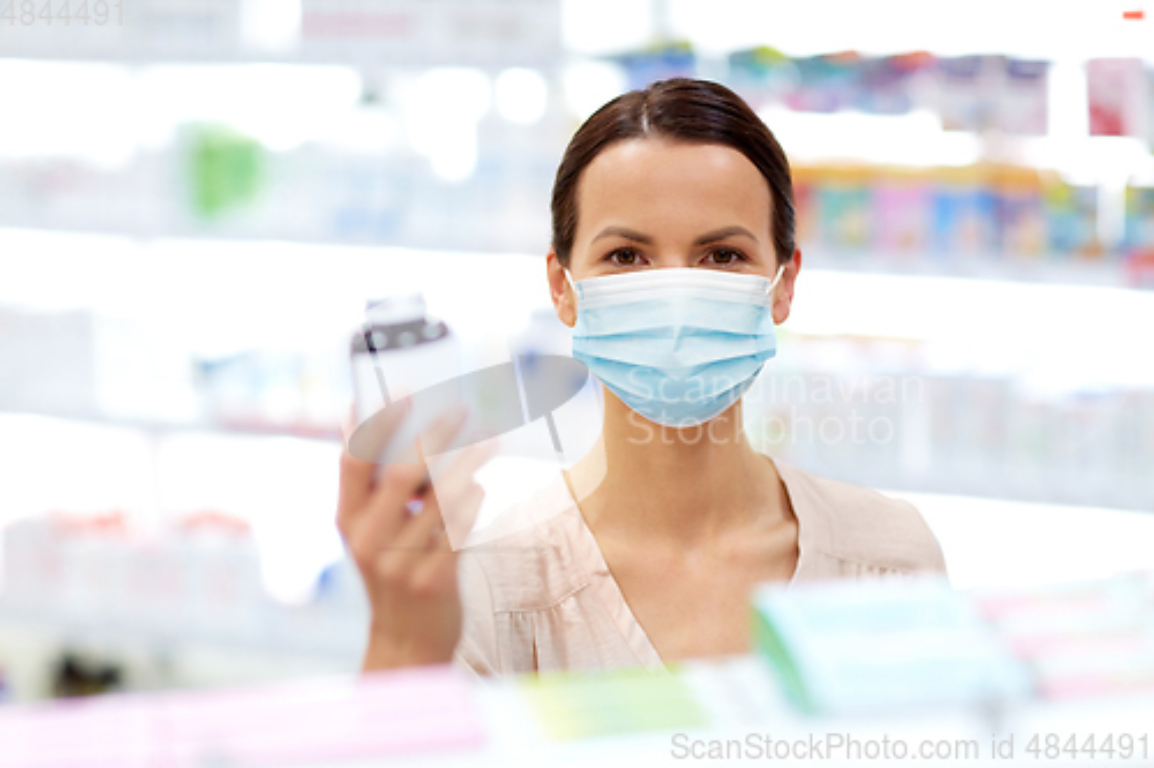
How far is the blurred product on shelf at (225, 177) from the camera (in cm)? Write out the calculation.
Edges: (211, 125), (211, 218)
True span ≈ 23.0 cm
Span in the image = 218 − 125 = 93 px
Focal length ≈ 1160 px
Distance from the camera = focal length × true span / span in the image = 1160 × 23.0 / 93 = 286.9 cm
